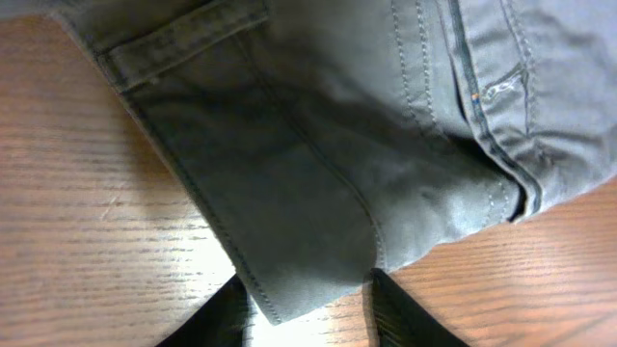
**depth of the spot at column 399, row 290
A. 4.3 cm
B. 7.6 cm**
B

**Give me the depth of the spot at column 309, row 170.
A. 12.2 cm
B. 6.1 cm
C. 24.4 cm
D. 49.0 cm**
A

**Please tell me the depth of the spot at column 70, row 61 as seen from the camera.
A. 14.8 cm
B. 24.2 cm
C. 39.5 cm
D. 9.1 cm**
D

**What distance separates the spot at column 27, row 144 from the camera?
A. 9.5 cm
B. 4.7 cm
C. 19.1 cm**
A

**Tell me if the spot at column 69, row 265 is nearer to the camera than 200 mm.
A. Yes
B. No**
A

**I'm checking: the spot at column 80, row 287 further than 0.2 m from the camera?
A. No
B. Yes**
A

